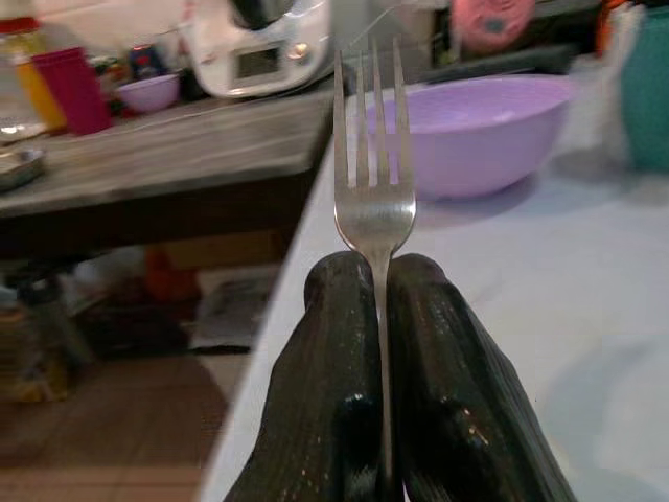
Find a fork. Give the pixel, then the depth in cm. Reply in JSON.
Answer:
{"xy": [375, 215], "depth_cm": 11.5}

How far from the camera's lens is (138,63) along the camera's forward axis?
1.00 meters

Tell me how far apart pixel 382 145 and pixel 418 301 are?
71mm

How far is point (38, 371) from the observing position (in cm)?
116.7

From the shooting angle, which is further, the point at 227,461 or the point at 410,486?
the point at 227,461

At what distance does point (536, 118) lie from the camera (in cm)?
23.4

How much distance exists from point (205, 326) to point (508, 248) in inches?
32.74

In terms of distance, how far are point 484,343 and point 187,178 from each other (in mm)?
461

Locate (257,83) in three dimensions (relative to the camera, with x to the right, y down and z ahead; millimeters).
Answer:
(-145, -302, 799)

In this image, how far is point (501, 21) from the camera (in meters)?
0.61

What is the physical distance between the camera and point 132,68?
1.01 metres

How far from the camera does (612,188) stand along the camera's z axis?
28.4 cm

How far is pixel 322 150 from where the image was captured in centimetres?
49.7

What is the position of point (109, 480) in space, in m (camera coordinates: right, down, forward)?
(-0.507, 0.533, 0.952)

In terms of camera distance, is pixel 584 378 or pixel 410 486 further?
pixel 584 378

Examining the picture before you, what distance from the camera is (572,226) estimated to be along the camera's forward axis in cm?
25.5
